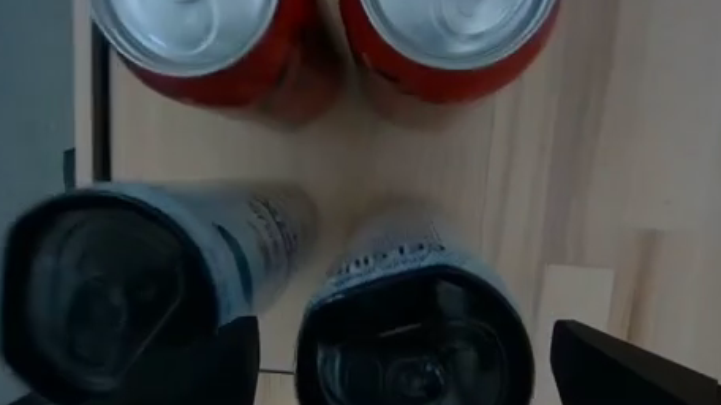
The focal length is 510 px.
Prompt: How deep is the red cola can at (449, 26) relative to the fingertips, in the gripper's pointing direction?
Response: About 0.052 m.

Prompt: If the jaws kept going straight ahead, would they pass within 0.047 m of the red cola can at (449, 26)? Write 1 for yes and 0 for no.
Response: 0

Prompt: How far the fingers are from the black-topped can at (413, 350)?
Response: About 0.006 m.

